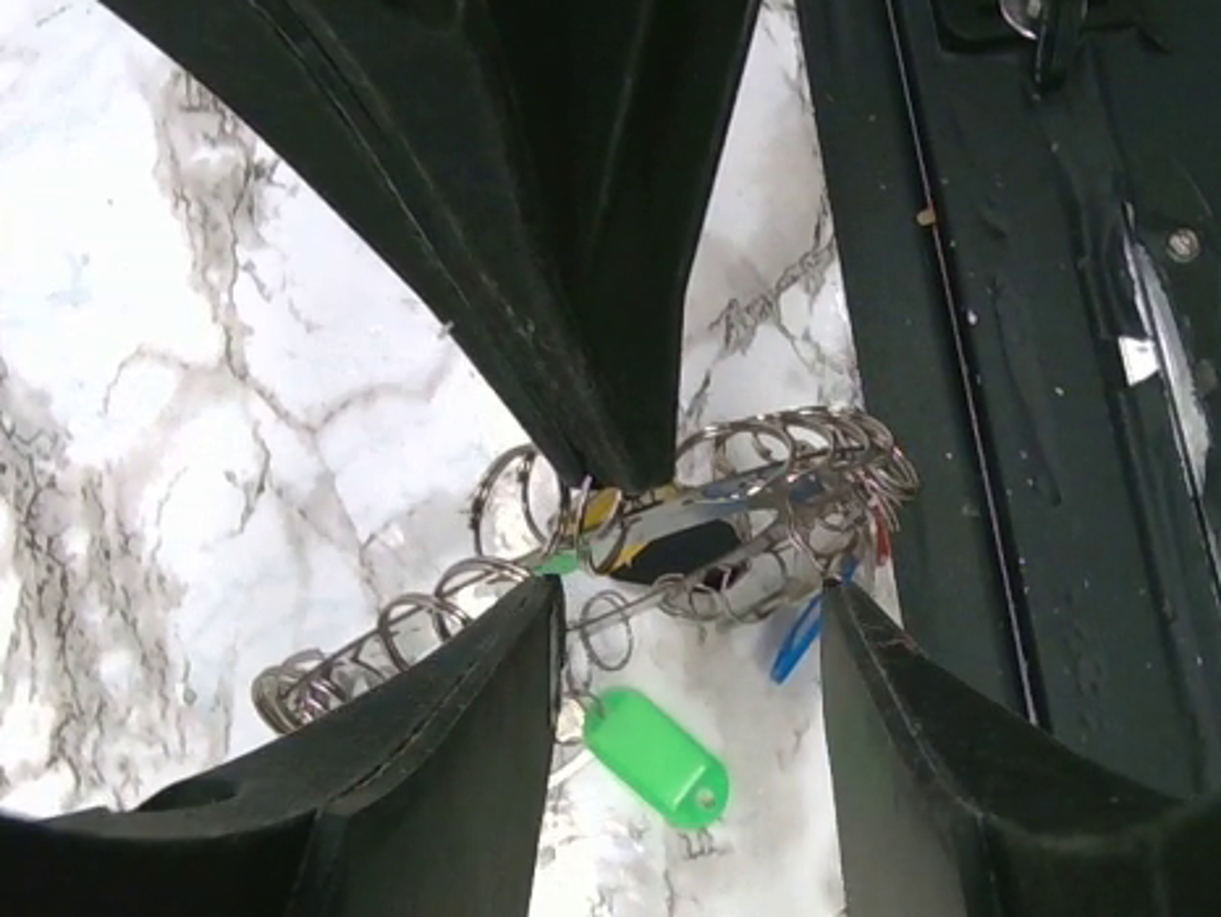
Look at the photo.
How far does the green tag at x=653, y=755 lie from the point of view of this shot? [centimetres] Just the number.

29.9

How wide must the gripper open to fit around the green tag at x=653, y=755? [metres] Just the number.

0.023

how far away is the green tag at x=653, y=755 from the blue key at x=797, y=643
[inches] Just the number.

2.1

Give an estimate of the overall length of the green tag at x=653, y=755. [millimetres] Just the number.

51

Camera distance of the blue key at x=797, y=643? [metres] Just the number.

0.307

